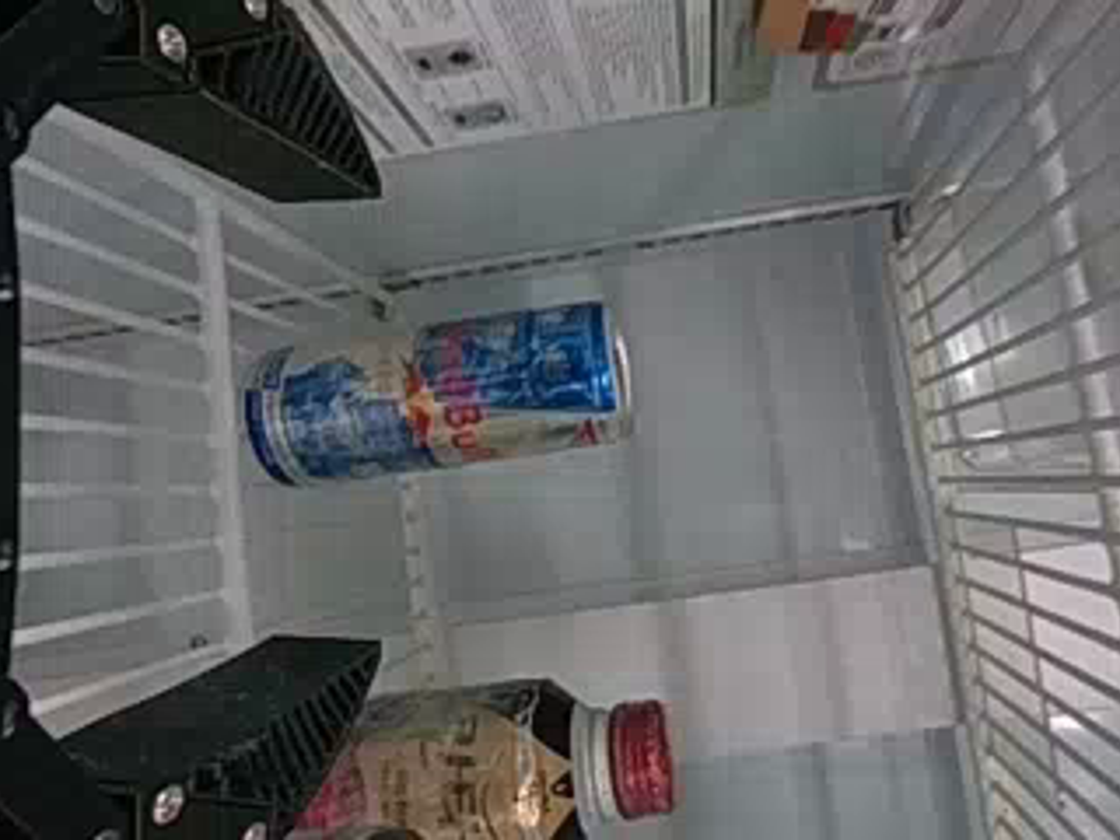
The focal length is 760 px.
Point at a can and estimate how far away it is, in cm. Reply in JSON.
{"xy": [502, 390], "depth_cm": 25.7}
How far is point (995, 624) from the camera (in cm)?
33.9
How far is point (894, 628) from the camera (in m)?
0.394
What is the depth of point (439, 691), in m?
0.277
